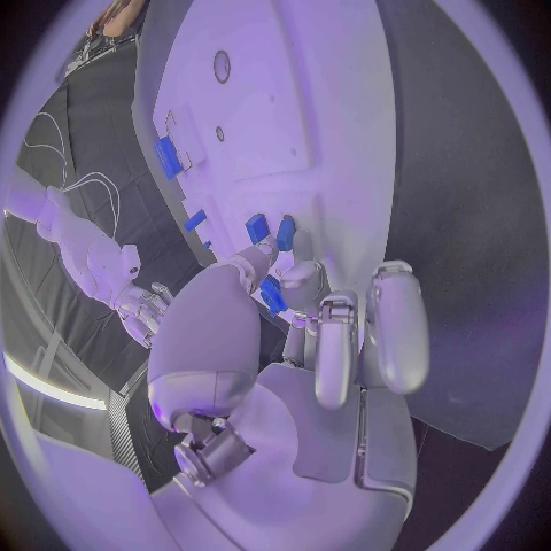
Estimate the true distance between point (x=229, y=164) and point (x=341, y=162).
Approximately 4.6 inches.
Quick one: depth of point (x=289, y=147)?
Approximately 3.6 inches.
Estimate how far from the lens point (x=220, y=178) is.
Approximately 6.9 inches.
